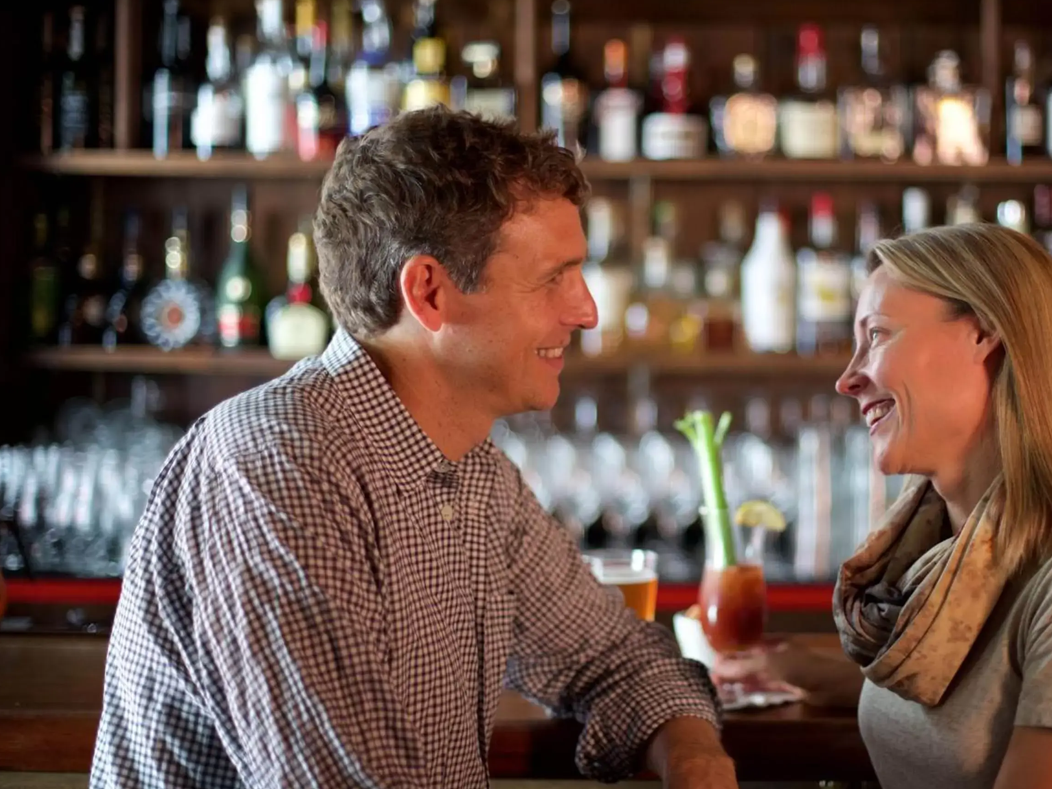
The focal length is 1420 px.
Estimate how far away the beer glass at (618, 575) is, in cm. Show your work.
Edges: (584, 559), (657, 559)
Actual size ≈ 8.8 cm
Size in pixels = 657 − 584 = 73 px
Depth = focal length × actual size ÷ size in pixels = 1420 × 8.8 ÷ 73 = 171.2 cm
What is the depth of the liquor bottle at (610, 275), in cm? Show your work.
Edges: (608, 198), (601, 354)
Actual size ≈ 36.1 cm
Size in pixels = √((608 − 601)² + (354 − 198)²) = 156 px
Depth = focal length × actual size ÷ size in pixels = 1420 × 36.1 ÷ 156 = 328.6 cm
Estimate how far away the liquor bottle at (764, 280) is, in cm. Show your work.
Edges: (768, 207), (767, 352)
Actual size ≈ 33.8 cm
Size in pixels = √((768 − 767)² + (352 − 207)²) = 145 px
Depth = focal length × actual size ÷ size in pixels = 1420 × 33.8 ÷ 145 = 331.0 cm
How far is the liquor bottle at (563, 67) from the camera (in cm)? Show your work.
Edges: (565, 0), (565, 146)
Actual size ≈ 33.8 cm
Size in pixels = 146 − 0 = 146 px
Depth = focal length × actual size ÷ size in pixels = 1420 × 33.8 ÷ 146 = 328.7 cm
